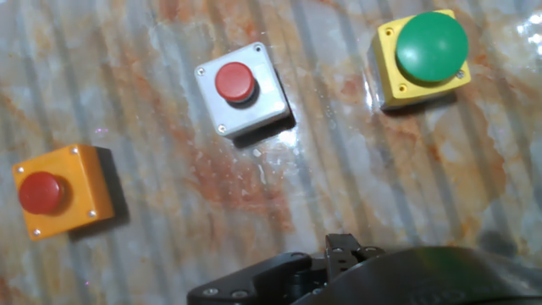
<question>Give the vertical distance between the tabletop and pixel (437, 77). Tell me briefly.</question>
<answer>Pixel (437, 77) is 8.6 cm above the tabletop.</answer>
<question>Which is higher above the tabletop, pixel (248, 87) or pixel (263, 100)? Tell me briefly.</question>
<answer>Of pixel (248, 87) and pixel (263, 100), pixel (248, 87) is higher.</answer>
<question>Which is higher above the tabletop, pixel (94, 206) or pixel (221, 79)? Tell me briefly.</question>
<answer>The one that's higher is pixel (221, 79).</answer>
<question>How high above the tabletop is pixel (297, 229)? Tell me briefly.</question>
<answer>Measured up from the tabletop, pixel (297, 229) is at 0.0 cm.</answer>
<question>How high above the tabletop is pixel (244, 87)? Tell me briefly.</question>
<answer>Measured up from the tabletop, pixel (244, 87) is at 9.6 cm.</answer>
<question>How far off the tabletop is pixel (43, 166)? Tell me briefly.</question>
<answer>Pixel (43, 166) is 6.5 cm above the tabletop.</answer>
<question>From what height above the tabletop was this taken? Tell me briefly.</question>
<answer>The lens's height over the tabletop is 41.9 cm.</answer>
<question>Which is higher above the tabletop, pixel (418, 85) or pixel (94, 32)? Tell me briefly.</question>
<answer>The one that's higher is pixel (418, 85).</answer>
